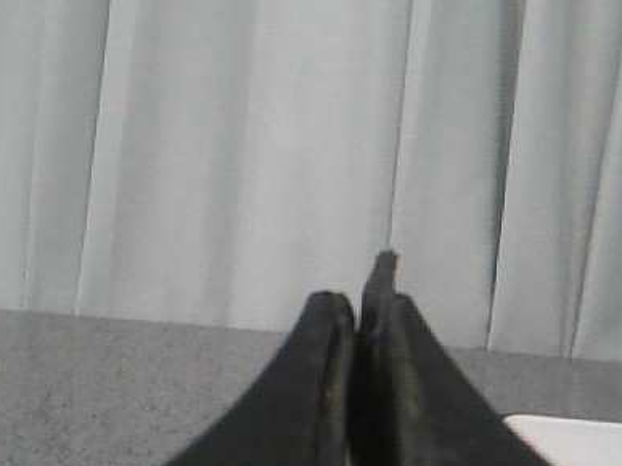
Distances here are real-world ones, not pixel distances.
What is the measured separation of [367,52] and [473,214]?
20.0 centimetres

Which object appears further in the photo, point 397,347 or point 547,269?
point 547,269

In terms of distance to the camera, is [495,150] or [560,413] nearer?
[560,413]

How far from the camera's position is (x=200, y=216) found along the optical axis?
81.9 centimetres

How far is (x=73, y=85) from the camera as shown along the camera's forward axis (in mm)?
795

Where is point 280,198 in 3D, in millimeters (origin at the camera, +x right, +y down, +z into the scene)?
(-31, -36, 811)

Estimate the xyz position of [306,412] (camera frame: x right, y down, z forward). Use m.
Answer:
(0.000, 0.019, 0.086)

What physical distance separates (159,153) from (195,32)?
12.6 centimetres

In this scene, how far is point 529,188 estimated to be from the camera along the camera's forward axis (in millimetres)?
796

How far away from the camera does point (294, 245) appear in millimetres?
821

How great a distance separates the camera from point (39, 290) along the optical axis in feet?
2.752

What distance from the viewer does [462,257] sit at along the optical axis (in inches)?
32.25

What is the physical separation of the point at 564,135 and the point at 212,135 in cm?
36.0

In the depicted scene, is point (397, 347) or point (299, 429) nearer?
point (299, 429)

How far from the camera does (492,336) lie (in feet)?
2.742

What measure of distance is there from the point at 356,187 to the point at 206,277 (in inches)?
7.13

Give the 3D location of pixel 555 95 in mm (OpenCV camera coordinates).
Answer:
(247, -139, 776)

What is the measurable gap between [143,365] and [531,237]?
0.401 m

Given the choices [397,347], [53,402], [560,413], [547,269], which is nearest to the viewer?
[397,347]

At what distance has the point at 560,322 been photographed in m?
0.834

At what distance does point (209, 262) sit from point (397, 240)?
0.642ft

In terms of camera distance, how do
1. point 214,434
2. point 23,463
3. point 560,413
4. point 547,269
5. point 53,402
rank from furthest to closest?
point 547,269 > point 560,413 > point 53,402 > point 23,463 > point 214,434

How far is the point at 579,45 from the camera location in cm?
77.3
